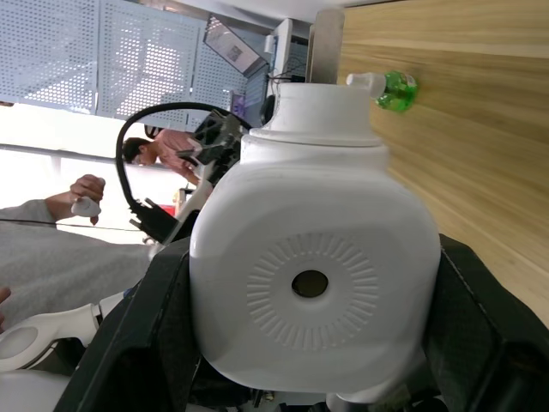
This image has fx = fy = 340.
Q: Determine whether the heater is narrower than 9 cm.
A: yes
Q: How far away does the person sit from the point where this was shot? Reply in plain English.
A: The camera is 78.9 cm from the person.
